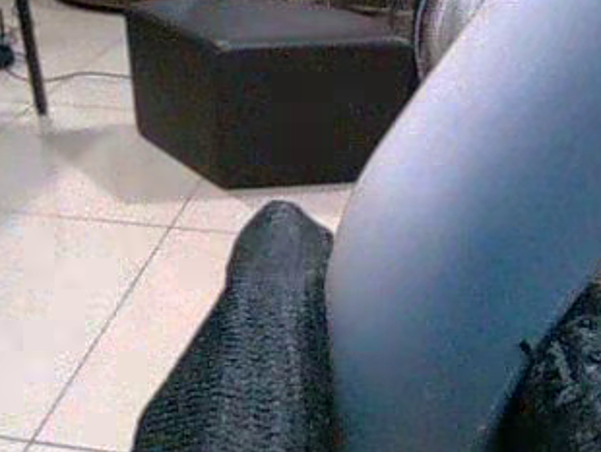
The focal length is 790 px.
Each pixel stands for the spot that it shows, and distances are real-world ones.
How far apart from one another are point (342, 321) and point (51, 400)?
3.308 ft

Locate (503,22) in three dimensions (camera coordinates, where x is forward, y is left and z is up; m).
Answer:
(0.065, -0.017, 0.017)

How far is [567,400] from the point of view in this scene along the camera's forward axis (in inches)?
2.53

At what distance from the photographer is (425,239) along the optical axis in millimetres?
63

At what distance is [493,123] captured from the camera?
2.43 inches

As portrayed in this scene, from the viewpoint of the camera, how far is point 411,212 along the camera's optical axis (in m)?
0.06

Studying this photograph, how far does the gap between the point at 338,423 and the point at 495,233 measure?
24 mm

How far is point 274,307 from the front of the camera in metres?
0.07

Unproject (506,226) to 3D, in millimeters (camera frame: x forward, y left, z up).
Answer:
(61, -16, 0)

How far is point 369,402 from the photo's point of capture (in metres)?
0.07

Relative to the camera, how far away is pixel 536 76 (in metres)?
0.06

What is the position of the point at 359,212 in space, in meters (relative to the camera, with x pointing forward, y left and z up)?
(0.069, -0.005, 0.001)

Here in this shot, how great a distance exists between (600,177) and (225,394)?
0.112ft

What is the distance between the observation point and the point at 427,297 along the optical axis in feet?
0.21

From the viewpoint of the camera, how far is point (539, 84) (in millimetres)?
60

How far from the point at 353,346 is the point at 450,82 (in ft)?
0.08
